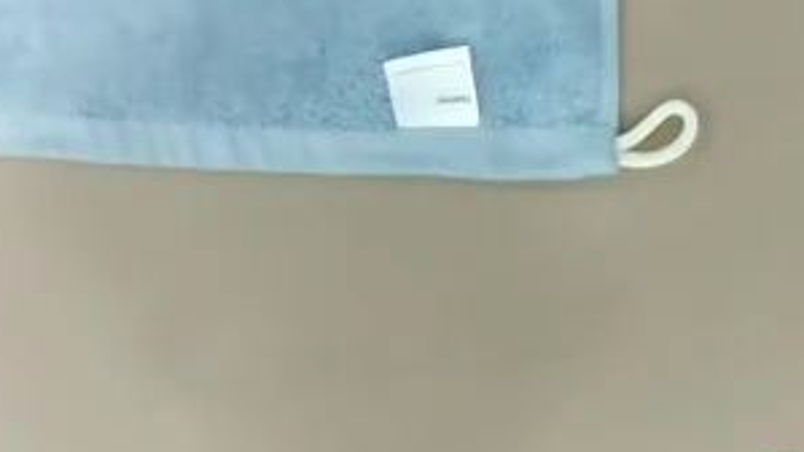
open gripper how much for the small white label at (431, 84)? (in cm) The estimated width of the small white label at (431, 84) is 3.2 centimeters.
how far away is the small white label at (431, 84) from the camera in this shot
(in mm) In this image, the depth of the small white label at (431, 84) is roughly 366 millimeters.
